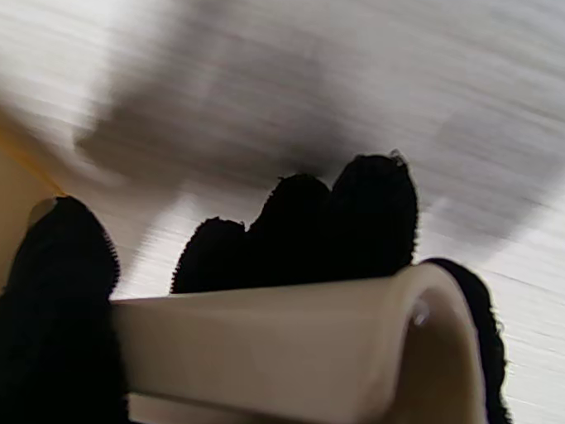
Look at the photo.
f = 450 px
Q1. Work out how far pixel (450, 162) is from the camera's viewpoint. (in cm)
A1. 10.4 centimeters.

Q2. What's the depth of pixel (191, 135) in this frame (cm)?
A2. 11.1 centimeters.

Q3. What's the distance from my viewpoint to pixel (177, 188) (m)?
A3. 0.129 meters.

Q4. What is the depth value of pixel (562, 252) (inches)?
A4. 4.9 inches.

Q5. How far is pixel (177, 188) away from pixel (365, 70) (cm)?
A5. 6.4 centimeters.

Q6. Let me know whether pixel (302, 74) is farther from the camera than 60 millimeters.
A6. Yes.

